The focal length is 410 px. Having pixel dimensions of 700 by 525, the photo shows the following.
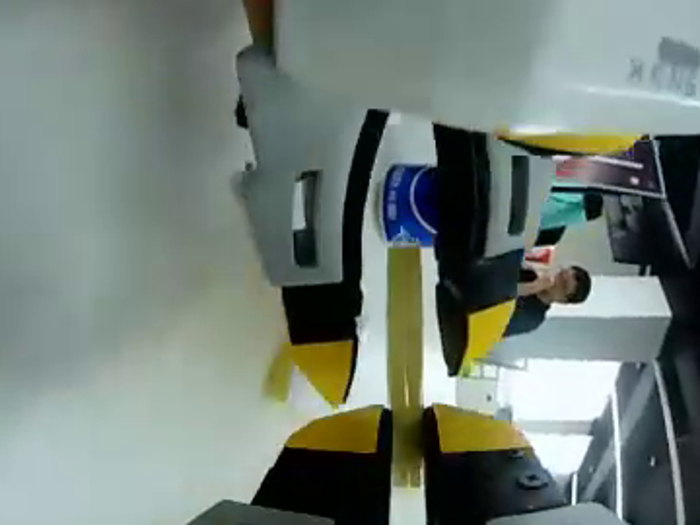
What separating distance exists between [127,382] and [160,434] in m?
0.03

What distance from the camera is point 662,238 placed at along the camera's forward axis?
4.349 feet

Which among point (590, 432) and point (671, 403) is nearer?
point (671, 403)

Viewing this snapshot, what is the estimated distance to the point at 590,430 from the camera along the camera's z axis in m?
4.39

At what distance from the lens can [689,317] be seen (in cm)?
283.7

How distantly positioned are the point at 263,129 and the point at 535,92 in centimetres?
6.6

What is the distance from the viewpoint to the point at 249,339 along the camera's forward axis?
17.5 cm

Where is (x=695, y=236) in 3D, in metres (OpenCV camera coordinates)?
(3.200, -0.152, 2.844)

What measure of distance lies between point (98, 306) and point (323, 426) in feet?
0.24

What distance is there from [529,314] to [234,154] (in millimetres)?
2023

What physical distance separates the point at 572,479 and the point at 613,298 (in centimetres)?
300.1

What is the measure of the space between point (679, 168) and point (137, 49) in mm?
4500

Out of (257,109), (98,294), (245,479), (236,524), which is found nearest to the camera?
(236,524)

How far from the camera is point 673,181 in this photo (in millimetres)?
3111

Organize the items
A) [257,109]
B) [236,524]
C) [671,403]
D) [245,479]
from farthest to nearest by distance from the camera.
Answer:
[671,403], [245,479], [257,109], [236,524]

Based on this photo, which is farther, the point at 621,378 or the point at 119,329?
the point at 621,378

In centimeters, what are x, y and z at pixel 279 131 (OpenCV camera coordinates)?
(-1.6, -2.9, 8.7)

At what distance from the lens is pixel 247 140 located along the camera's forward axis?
0.539 ft

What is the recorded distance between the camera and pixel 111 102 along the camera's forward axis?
10.1 centimetres

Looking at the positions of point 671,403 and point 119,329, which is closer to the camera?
point 119,329

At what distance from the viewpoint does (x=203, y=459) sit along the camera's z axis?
0.14 metres

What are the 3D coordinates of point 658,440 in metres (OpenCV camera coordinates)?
(2.973, 1.930, 2.990)

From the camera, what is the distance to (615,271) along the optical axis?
388.2 cm
